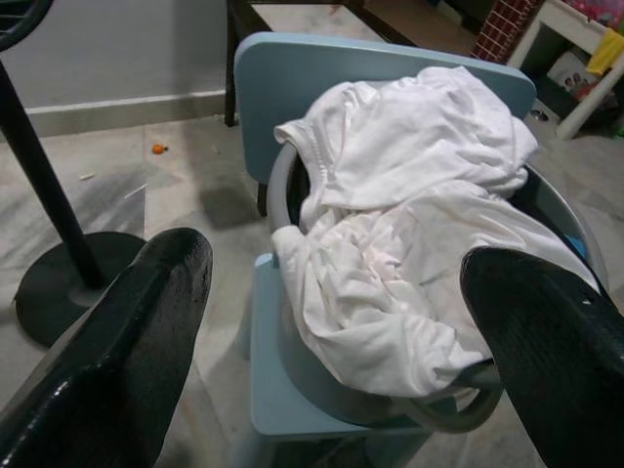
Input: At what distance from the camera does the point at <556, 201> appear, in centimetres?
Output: approx. 44.4 centimetres
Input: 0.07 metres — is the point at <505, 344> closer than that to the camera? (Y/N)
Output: N
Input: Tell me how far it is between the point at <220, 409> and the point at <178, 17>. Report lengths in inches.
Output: approx. 40.1 inches
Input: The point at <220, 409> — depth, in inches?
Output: approx. 31.6 inches
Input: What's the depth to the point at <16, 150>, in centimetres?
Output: approx. 58.5 centimetres
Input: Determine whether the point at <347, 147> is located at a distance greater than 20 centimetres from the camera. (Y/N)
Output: Y
